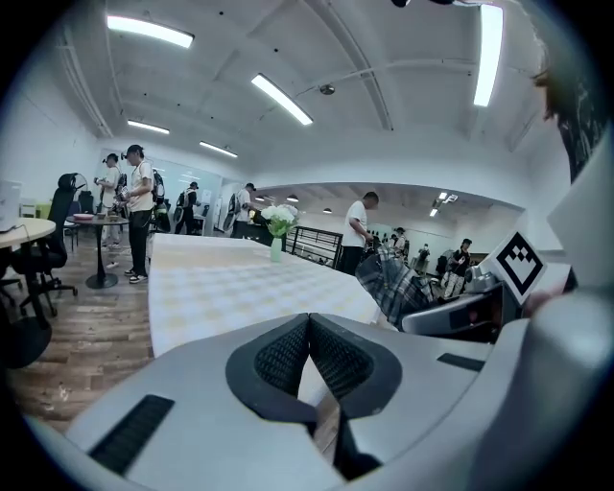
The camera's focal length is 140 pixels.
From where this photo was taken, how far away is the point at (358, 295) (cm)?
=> 56.9 centimetres
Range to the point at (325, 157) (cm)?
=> 389.4 centimetres
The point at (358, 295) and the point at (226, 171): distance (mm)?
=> 7061 millimetres
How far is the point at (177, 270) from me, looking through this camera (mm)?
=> 385 millimetres
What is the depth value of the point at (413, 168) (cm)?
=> 255.5 centimetres
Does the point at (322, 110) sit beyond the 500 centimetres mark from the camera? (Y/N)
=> N
